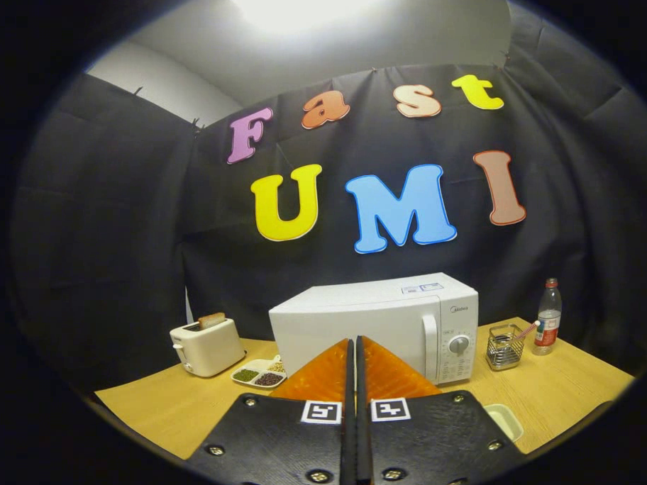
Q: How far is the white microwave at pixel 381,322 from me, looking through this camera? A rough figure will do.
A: ~0.37 m.
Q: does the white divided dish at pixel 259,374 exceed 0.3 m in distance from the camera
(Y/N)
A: Y.
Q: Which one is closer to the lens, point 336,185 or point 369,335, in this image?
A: Point 369,335.
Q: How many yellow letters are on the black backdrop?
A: Two yellow letters
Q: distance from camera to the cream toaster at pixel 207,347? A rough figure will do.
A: ~0.51 m.
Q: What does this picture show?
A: A gripper with orange fingers points toward a wooden table holding a toaster, a divided dish, a white microwave, a wire basket and a bottle, with colorful letters on a black curtain behind them.
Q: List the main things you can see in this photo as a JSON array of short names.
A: ["microwave", "toaster", "slice of bread", "divided dish", "wire basket", "bottle", "table", "black curtain", "colorful letters", "gripper"]
